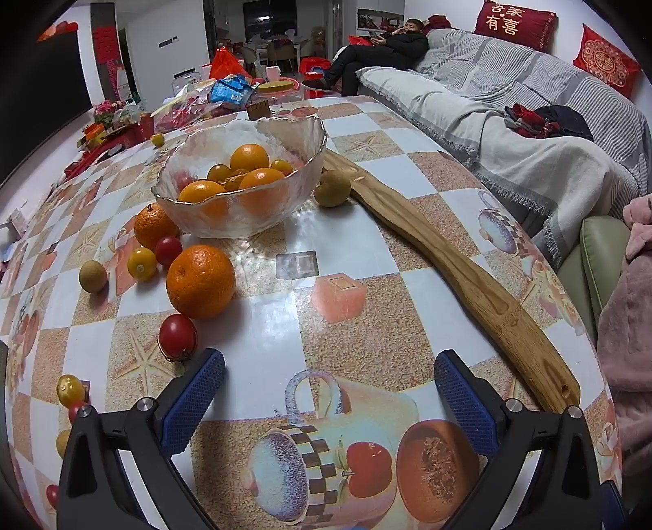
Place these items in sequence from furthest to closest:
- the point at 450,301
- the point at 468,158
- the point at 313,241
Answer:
the point at 468,158 → the point at 313,241 → the point at 450,301

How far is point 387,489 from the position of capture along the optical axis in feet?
0.25

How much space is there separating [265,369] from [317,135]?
0.508ft

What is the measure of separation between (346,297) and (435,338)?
2.08 inches

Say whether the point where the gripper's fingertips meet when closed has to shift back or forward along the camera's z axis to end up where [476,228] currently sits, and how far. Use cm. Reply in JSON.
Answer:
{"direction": "forward", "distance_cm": 2.7}

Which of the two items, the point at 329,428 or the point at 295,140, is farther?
the point at 295,140

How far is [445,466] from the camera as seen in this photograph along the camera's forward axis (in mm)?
81

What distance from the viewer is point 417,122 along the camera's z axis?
1.03 metres

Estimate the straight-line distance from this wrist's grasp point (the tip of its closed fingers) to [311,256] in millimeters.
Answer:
54

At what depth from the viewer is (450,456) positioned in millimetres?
83

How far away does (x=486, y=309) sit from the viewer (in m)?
0.12

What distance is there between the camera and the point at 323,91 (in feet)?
5.65

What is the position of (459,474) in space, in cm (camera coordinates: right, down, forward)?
(6.0, 9.0, 7.7)

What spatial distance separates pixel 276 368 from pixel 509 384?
0.12 meters

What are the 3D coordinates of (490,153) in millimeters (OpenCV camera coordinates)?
(546, -423, 646)

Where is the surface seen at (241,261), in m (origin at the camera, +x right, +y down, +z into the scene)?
(-0.055, -0.011, 0.151)

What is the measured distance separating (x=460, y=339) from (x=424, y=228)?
7.2 cm

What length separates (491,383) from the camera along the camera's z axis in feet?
0.33

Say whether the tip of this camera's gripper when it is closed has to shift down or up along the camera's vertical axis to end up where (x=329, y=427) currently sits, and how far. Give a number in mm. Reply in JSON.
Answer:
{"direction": "down", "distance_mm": 30}

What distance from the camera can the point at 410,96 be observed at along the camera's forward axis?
1.03m

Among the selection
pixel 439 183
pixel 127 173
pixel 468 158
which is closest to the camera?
pixel 439 183

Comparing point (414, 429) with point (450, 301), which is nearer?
point (414, 429)

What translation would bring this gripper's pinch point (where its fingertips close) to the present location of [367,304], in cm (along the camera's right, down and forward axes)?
(2.1, -2.1, 0.2)

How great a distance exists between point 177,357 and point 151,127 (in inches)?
117.96

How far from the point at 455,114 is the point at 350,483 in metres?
1.14

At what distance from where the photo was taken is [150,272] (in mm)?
136

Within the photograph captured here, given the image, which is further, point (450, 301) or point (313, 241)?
point (313, 241)
